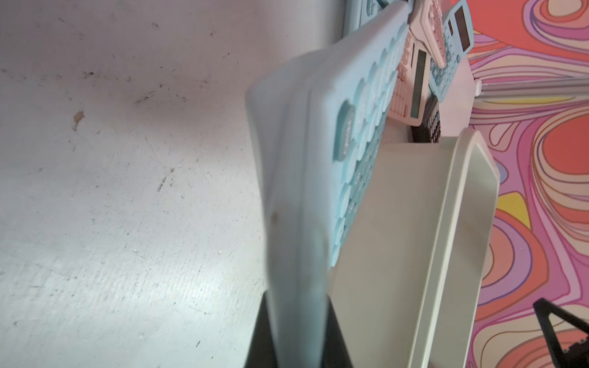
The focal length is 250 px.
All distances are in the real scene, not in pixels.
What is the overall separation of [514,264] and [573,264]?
11.0 cm

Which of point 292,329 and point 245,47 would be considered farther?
point 245,47

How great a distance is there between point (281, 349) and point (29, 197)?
15.8cm

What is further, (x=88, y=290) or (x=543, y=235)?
(x=543, y=235)

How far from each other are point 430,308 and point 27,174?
0.871ft

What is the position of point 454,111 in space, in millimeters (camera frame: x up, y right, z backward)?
(173, 409, -583)

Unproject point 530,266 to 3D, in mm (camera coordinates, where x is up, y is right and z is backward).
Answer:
(-194, 592, -581)

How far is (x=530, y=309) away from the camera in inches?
22.33

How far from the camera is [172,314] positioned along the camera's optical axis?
0.671 ft

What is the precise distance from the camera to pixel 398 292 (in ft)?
0.695

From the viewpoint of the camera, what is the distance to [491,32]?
54.2cm

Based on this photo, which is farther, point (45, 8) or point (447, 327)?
point (447, 327)

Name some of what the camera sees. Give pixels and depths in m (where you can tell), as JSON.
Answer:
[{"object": "storage box", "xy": [399, 218], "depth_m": 0.224}, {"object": "light blue calculator", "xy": [304, 149]}]

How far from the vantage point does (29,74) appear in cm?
13.2

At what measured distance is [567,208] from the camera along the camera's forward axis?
55.1cm

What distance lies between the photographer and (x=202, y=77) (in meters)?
0.183

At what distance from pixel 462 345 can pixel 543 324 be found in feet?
0.317

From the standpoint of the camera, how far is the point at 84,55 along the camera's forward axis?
14.3cm
